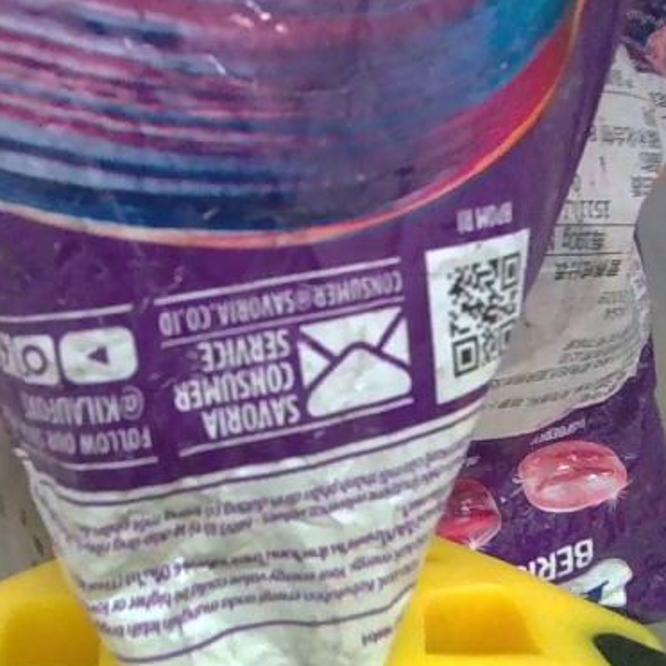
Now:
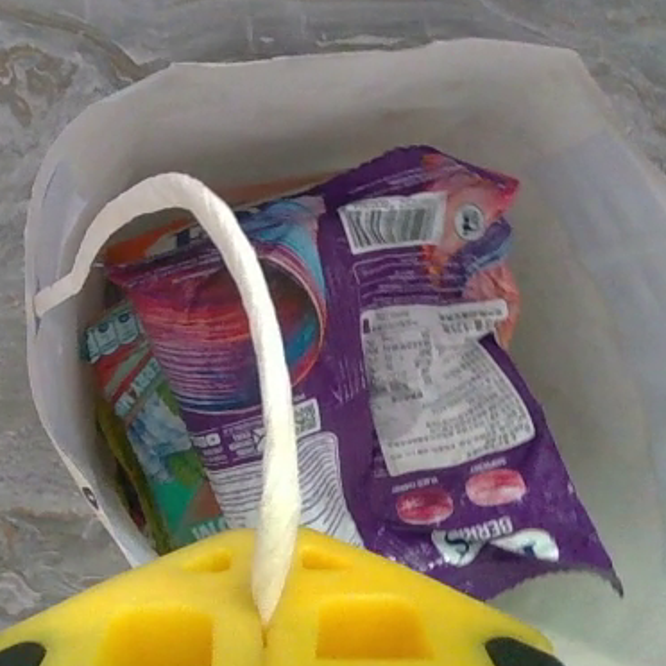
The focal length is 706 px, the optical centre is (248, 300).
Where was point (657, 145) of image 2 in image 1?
out of view
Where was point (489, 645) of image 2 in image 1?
on the gripper
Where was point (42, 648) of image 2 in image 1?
on the gripper
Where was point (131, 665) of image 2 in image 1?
on the gripper
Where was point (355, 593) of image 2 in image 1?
on the gripper
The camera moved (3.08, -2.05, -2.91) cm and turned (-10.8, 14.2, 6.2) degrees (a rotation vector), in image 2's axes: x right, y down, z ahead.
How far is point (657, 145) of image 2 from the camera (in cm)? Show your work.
Same point in image 1: out of view, so can't triangulate
Depth by eye ≈ 55.1 cm
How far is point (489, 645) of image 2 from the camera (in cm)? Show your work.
Same point in image 1: it moves with the camera, so can't triangulate
Depth by eye ≈ 6.1 cm
